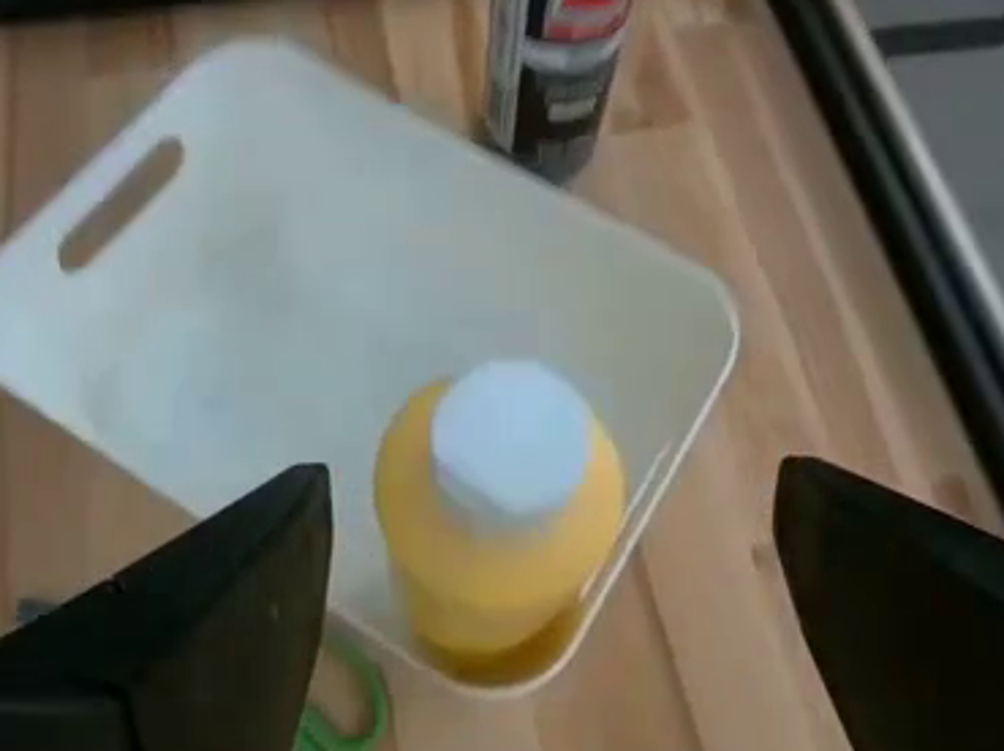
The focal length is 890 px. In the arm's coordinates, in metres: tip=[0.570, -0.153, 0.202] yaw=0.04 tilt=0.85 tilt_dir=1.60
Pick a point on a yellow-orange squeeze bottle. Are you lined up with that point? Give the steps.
Yellow-orange squeeze bottle: pixel (493, 529)
Where the gripper would land if it went straight down: (527, 677)
Offset right in the picture ≈ -0.009 m
Offset up in the picture ≈ 0.014 m
Picture right, in the arm's axes = (cos(yaw), sin(yaw)) = (cos(0.04), sin(0.04)) = (0.999, 0.040)
Picture up, in the arm's axes = (-sin(yaw), cos(yaw)) = (-0.040, 0.999)
Move = offset right * picture right + offset up * picture up = -0.009 * (0.999, 0.040) + 0.014 * (-0.040, 0.999) = (-0.010, 0.014) m
Goal = tip + move = (0.570, -0.153) + (-0.010, 0.014) = (0.560, -0.139) m
Length of the move = sqrt((-0.010)^2 + 0.014^2) = 0.017 m
Lined up (within 0.02 m)? 0.017 < 0.02, so yes
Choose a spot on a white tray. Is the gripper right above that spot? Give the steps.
White tray: pixel (278, 284)
Where the gripper would land if it went straight down: (527, 677)
Offset right in the picture ≈ -0.091 m
Offset up in the picture ≈ 0.156 m
Picture right, in the arm's axes = (cos(yaw), sin(yaw)) = (cos(0.04), sin(0.04)) = (0.999, 0.040)
Picture up, in the arm's axes = (-sin(yaw), cos(yaw)) = (-0.040, 0.999)
Move = offset right * picture right + offset up * picture up = -0.091 * (0.999, 0.040) + 0.156 * (-0.040, 0.999) = (-0.097, 0.152) m
Goal = tip + move = (0.570, -0.153) + (-0.097, 0.152) = (0.473, -0.001) m
Length of the move = sqrt((-0.097)^2 + 0.152^2) = 0.180 m
Lined up (within 0.02 m)? 0.180 >= 0.02, so no
